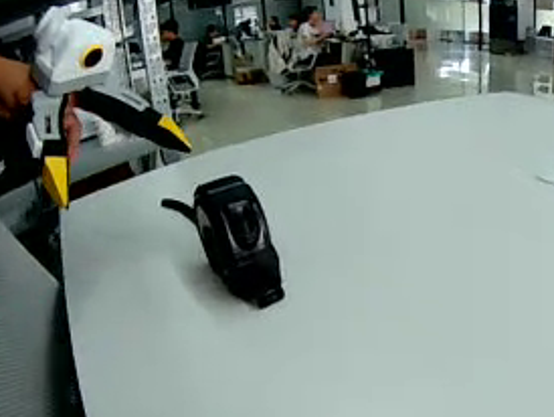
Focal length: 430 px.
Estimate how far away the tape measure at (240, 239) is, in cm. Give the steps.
Physical span ≈ 11.5 cm
Edge pixels: (199, 186), (284, 296)
Apparent span = √((284 − 199)² + (296 − 186)²) = 139 px
Depth = focal length × physical span / apparent span = 430 × 11.5 / 139 = 35.6 cm
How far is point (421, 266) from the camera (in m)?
0.371
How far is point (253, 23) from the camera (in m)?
5.221
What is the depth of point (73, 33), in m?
0.288
